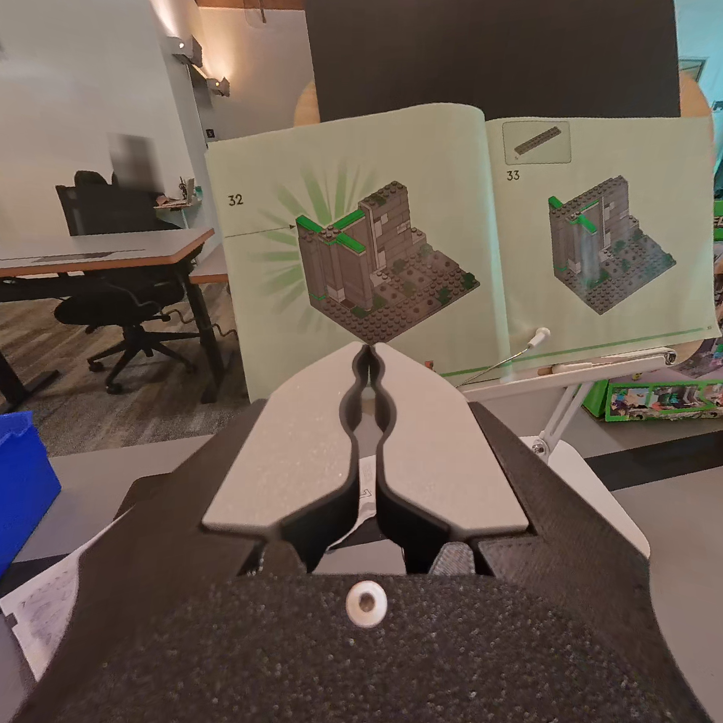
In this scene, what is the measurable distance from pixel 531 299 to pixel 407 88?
0.543 ft

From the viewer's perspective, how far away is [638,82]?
0.840ft

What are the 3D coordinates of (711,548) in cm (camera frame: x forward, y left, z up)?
(29.4, -32.1, -17.1)

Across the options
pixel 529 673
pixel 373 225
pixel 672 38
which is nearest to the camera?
pixel 529 673

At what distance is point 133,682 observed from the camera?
4.1 cm

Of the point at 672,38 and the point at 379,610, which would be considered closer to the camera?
the point at 379,610

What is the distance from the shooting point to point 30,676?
248 mm

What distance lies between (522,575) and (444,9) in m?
0.321

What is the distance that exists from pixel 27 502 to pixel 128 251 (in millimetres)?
1425

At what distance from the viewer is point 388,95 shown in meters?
0.225

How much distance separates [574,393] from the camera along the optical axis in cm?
33.0

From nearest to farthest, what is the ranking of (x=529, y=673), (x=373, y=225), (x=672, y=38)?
(x=529, y=673), (x=373, y=225), (x=672, y=38)

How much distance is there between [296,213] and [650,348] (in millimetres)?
291

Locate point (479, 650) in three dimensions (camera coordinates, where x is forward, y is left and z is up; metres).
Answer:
(0.043, -0.016, -0.038)

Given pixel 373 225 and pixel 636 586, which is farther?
pixel 373 225

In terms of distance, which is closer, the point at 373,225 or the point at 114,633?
the point at 114,633

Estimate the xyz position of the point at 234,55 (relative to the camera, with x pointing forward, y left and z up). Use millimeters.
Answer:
(5009, 1782, 4343)

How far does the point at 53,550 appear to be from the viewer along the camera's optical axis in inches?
13.25

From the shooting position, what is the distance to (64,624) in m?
0.268

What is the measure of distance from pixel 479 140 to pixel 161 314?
2.140m

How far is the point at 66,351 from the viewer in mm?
2458

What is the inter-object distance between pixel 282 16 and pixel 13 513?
6.804 m

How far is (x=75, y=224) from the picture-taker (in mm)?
2111
